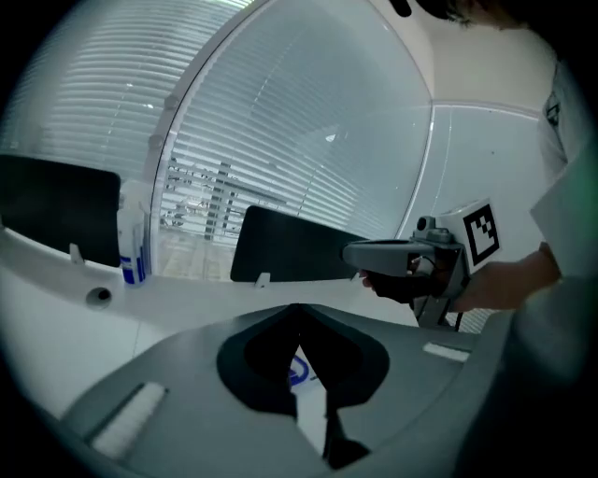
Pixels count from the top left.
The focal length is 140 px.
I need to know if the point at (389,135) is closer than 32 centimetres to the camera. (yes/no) No.
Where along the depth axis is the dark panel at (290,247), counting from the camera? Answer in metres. 0.436 metres.
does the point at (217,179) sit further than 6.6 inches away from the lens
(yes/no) Yes.
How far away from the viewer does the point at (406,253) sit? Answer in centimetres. 11.8 centimetres.
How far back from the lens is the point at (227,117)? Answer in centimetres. 25.9 centimetres.
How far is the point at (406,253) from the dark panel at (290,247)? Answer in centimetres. 34.6 centimetres.
